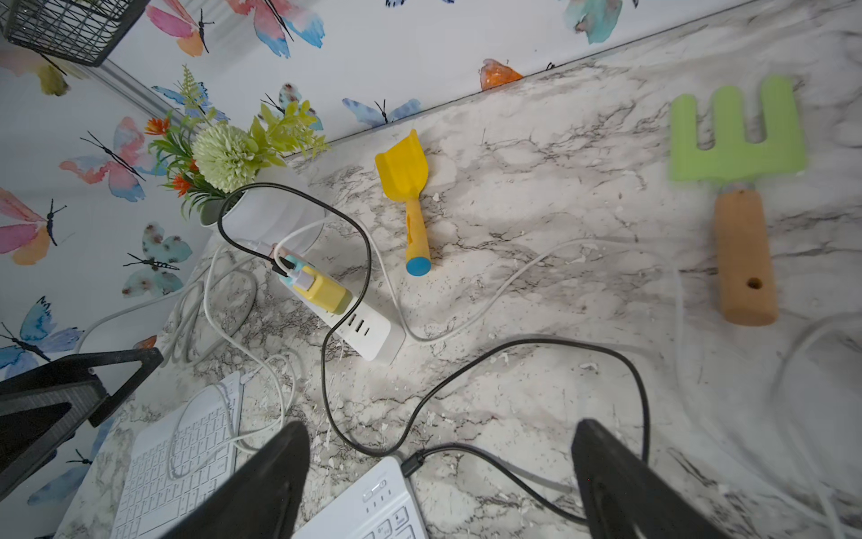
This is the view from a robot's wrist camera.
The green toy rake at <736, 153> sits on which side of the fingers, left or right?
Answer: Right.
What planar nudge makes the fingers point straight at the black plug at <412, 464> (cm)?
Answer: Left: 1.8cm, down: 15.2cm.
To grab the yellow toy shovel at <405, 186>, do I steer left or right?
Answer: Left.
How far ahead, along the approach direction, is the green toy rake at <736, 153> from the gripper fingers (cm)?
Answer: Approximately 16.9cm.
How far in front of the tool tip does the yellow toy shovel at <405, 186> sit along the tool axis, ignoring sideways offset (cm)?
Answer: Approximately 33.6cm.
What's the gripper-frame vertical offset between the gripper's line and the green toy rake at <736, 153> (cm)?
Answer: Up: 5.9cm.
